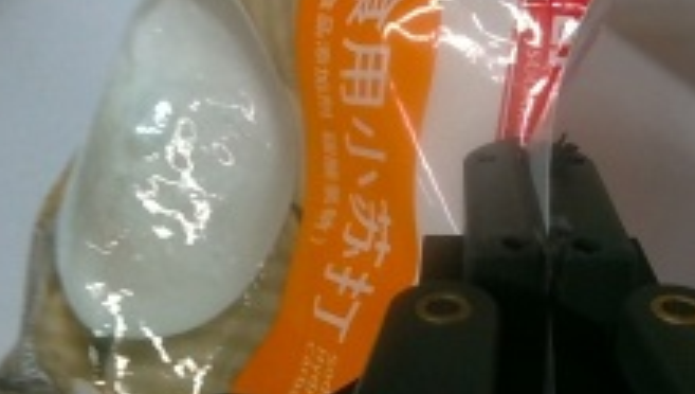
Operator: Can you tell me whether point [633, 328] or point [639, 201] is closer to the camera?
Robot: point [633, 328]
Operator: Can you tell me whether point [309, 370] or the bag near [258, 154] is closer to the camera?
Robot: point [309, 370]
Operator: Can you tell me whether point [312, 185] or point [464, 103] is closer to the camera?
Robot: point [464, 103]
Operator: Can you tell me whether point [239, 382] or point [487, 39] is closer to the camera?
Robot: point [487, 39]
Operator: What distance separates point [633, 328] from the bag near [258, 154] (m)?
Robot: 0.122
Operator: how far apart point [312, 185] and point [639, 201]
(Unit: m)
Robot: 0.072
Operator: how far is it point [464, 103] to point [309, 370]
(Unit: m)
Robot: 0.073
